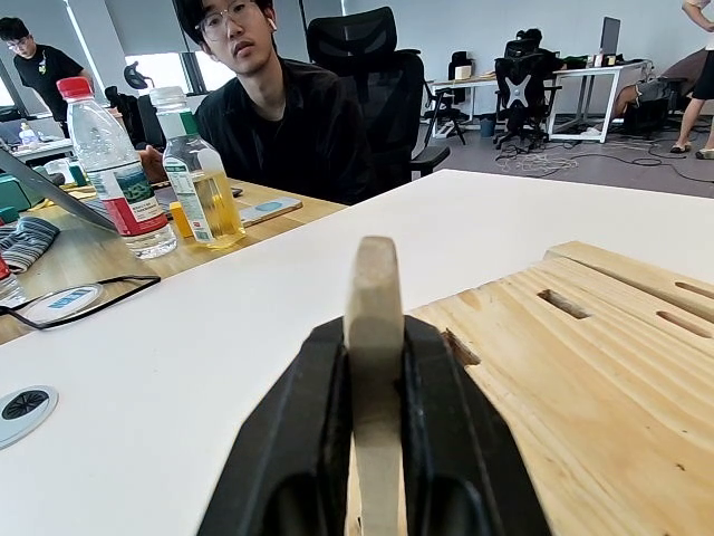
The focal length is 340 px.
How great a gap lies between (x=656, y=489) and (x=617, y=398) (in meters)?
0.03

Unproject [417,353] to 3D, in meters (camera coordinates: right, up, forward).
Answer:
(0.010, -0.013, 0.072)

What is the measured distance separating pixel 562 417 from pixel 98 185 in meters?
0.54

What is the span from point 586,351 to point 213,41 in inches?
36.31

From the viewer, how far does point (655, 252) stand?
0.955 feet

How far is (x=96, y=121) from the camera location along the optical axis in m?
0.41

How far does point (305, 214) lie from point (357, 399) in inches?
19.31

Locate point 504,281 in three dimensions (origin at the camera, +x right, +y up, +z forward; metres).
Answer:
(0.080, 0.008, 0.199)

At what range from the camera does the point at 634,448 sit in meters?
0.12

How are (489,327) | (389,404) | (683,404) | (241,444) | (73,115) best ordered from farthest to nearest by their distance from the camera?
1. (73,115)
2. (489,327)
3. (683,404)
4. (389,404)
5. (241,444)

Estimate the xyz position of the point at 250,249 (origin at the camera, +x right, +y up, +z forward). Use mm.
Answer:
(-134, 51, 382)

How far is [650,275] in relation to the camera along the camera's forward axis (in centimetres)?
19.4

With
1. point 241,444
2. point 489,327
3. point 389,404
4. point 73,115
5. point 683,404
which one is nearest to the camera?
point 241,444

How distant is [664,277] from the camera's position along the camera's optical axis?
191mm

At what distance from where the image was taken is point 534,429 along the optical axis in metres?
0.12

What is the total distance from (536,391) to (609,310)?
7.1 centimetres

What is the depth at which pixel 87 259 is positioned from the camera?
0.43m

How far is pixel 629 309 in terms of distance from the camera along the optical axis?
16.9cm

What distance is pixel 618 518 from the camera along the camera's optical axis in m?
0.10

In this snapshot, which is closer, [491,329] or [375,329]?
[375,329]

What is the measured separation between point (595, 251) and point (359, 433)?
0.21 metres

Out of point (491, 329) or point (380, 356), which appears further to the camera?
point (491, 329)

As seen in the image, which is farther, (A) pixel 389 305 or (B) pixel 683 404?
(B) pixel 683 404
